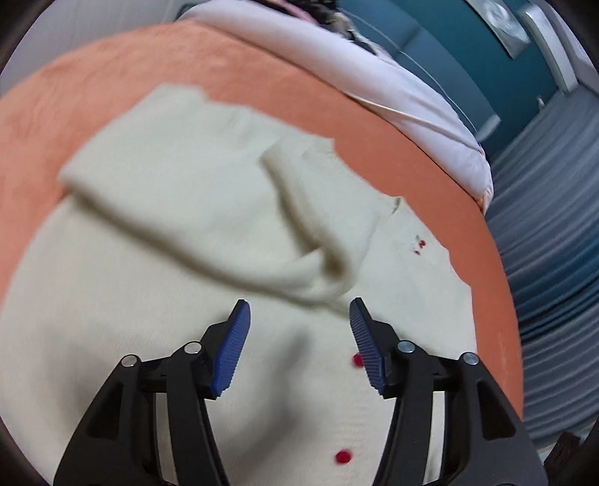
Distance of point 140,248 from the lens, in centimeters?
12.0 cm
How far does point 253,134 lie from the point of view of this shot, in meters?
0.229 m
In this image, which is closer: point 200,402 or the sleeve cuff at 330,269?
Point 200,402
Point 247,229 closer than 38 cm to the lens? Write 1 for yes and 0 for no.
1
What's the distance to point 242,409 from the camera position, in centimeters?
10.6 cm
